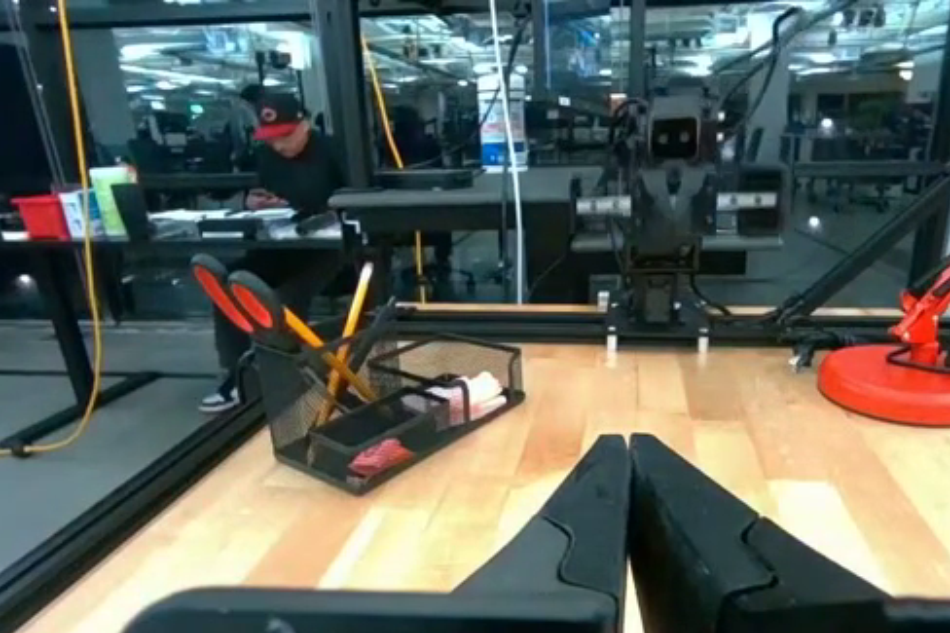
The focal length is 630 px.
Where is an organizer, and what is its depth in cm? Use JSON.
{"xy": [357, 448], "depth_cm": 45.2}
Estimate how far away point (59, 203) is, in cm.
196.1
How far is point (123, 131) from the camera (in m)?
3.336
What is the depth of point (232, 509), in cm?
44.5
